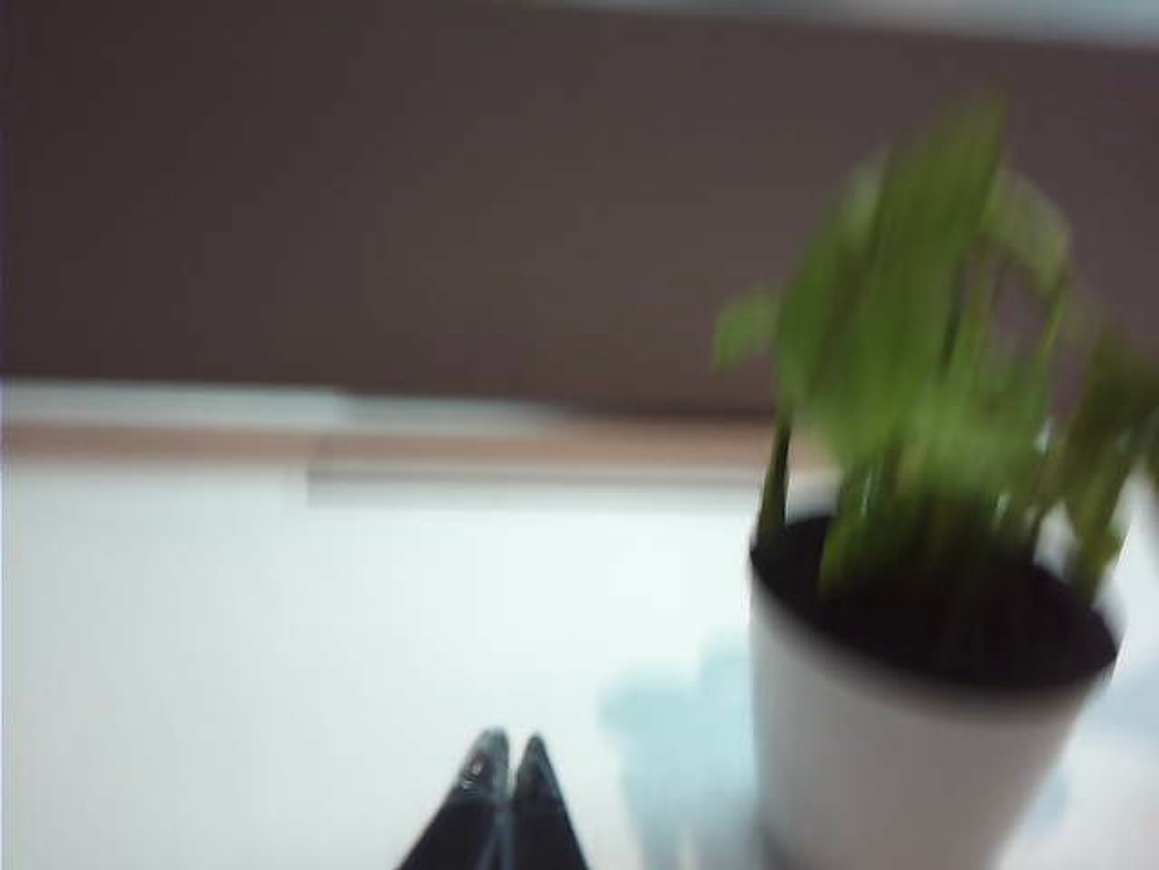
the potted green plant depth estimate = 0.223m
